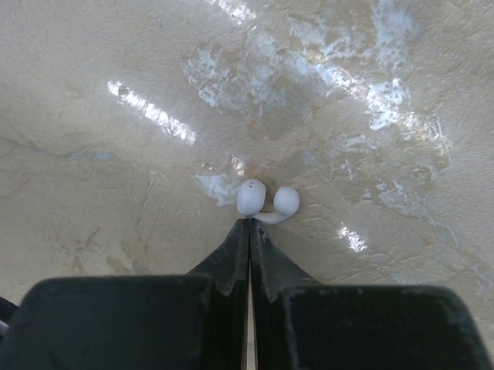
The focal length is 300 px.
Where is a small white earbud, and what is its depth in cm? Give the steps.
Position in the image: (251, 196)
Edges: (237, 196), (296, 209)
Span in pixels = √((296 − 237)² + (209 − 196)²) = 60 px
Actual span ≈ 2.8 cm
Distance from the camera = focal length × actual span ÷ span in pixels = 300 × 2.8 ÷ 60 = 14.0 cm
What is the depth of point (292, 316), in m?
0.032
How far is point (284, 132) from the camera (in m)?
0.137
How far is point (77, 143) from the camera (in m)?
0.152
